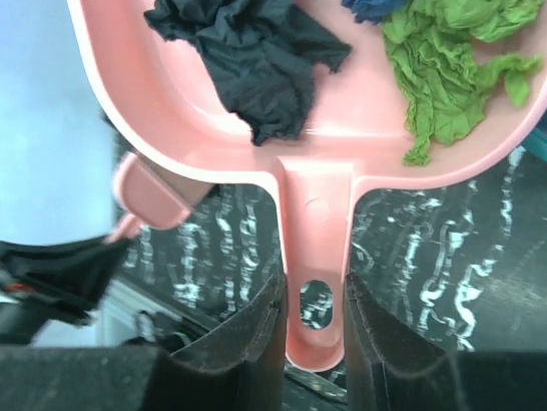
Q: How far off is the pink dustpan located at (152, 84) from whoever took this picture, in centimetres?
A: 13.6 centimetres.
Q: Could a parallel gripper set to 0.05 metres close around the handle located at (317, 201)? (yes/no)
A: Yes.
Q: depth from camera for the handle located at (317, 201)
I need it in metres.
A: 0.137 metres.
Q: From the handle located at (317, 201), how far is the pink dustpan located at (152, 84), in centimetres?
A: 7.0 centimetres.
